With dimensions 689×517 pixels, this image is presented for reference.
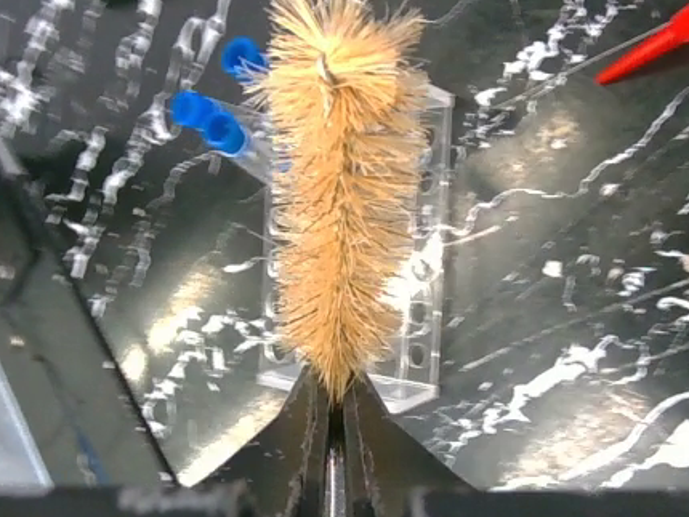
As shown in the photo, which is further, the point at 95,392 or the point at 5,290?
the point at 5,290

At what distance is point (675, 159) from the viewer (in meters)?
0.223

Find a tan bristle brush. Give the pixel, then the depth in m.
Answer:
(345, 180), 0.104 m

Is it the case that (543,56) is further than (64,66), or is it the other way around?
(64,66)

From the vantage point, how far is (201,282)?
1.183 feet

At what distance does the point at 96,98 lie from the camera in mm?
413

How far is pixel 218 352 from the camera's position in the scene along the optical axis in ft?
1.161

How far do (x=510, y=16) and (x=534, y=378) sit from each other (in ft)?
0.478

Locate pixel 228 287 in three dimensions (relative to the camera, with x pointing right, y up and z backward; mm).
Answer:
(-64, -16, -348)

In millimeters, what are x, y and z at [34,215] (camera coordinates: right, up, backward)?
(-227, 31, -459)

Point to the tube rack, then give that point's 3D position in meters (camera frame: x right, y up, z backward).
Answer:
(420,284), at (0.034, -0.012, -0.278)

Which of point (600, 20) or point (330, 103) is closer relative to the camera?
point (330, 103)

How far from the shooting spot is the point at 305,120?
0.332 ft

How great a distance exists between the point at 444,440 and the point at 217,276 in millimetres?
157

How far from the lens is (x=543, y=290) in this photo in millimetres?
249

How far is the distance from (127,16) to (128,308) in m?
0.181

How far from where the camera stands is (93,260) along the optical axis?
42.0cm

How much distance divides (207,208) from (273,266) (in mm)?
58

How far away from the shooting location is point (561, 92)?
0.804ft
